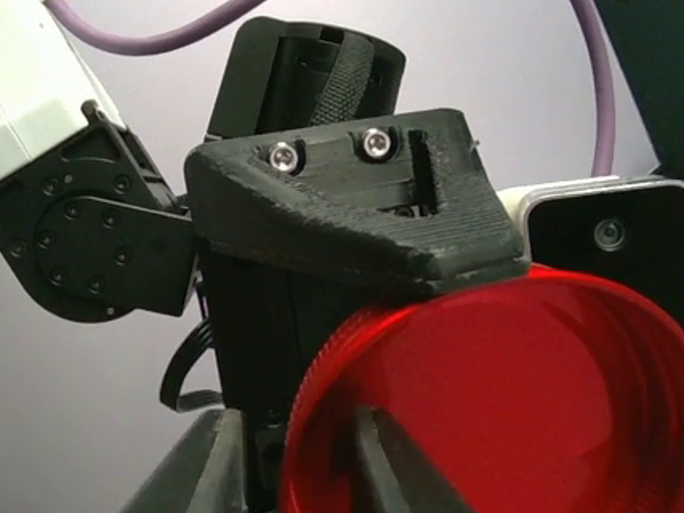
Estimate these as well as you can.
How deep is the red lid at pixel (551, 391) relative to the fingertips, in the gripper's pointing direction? Roughly 6 millimeters.
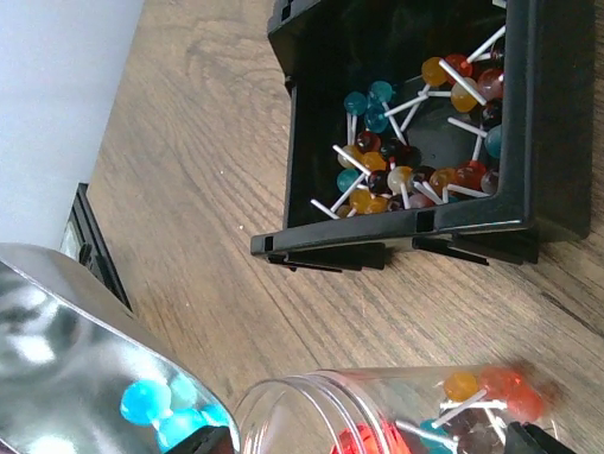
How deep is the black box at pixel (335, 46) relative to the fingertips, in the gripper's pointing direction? Roughly 195 millimeters.
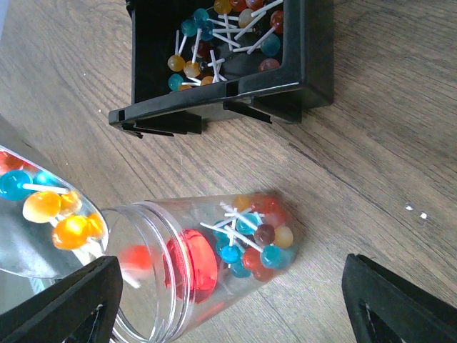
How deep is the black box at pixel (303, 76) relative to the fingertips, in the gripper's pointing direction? Roughly 46 millimeters.
